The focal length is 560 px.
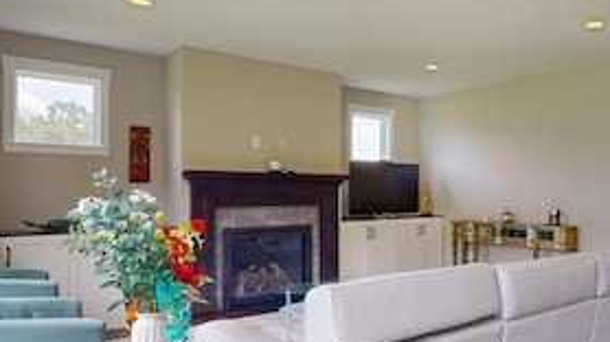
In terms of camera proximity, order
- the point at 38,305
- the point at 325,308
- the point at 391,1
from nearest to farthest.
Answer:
the point at 325,308
the point at 38,305
the point at 391,1

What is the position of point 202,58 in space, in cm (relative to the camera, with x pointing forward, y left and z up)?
(581, 89, 108)

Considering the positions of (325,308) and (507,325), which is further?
(507,325)

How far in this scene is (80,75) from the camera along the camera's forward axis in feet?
19.0

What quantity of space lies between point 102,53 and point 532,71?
4451mm

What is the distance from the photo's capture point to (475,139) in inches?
279

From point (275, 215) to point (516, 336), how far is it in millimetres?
3660

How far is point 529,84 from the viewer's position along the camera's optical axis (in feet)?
20.8

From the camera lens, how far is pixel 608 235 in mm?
5345

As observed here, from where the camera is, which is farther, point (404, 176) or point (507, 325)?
point (404, 176)

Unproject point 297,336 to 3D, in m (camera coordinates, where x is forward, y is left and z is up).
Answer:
(4.22, 0.01, -1.23)

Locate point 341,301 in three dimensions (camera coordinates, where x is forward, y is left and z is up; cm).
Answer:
(203, -15, -48)

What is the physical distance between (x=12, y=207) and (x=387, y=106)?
174 inches

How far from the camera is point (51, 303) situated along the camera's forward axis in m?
3.08

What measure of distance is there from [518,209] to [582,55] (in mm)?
2062

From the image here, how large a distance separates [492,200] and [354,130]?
2076mm

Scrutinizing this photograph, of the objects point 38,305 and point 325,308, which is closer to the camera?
point 325,308

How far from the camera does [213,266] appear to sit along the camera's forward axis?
556 centimetres

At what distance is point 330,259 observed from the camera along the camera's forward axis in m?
6.21

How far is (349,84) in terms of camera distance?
7.24 meters

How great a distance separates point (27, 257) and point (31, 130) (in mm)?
1222

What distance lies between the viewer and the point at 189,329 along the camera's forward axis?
217 centimetres

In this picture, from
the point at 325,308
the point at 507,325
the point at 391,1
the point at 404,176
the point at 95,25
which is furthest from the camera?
the point at 404,176
